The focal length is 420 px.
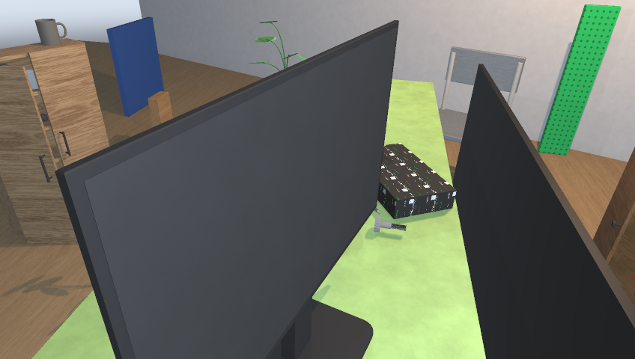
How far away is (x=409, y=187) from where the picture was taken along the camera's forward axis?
3.496ft

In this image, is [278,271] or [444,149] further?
[444,149]

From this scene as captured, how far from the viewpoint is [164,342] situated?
1.098 ft

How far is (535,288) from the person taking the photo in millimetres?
1021

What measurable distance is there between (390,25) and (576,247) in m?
0.587

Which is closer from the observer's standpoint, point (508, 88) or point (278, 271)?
point (278, 271)

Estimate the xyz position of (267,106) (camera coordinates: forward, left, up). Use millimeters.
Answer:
(384, 46, 67)

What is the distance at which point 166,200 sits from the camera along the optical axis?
0.296 meters

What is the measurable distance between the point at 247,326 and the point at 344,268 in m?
0.442

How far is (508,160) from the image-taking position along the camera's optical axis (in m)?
1.348

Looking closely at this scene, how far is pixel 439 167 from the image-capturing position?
50.72 inches

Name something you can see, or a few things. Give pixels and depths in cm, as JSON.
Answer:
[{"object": "bolt", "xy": [386, 225], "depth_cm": 97.9}, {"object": "box", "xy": [411, 185], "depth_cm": 107.6}]

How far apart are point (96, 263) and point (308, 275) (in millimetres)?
369

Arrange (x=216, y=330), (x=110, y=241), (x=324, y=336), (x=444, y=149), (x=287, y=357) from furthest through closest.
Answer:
1. (x=444, y=149)
2. (x=324, y=336)
3. (x=287, y=357)
4. (x=216, y=330)
5. (x=110, y=241)

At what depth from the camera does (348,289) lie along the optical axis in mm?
829

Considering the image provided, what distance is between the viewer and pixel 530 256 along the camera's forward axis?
42.23 inches

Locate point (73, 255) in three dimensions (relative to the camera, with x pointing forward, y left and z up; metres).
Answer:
(2.069, 1.208, -0.375)

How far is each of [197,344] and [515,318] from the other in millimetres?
1010
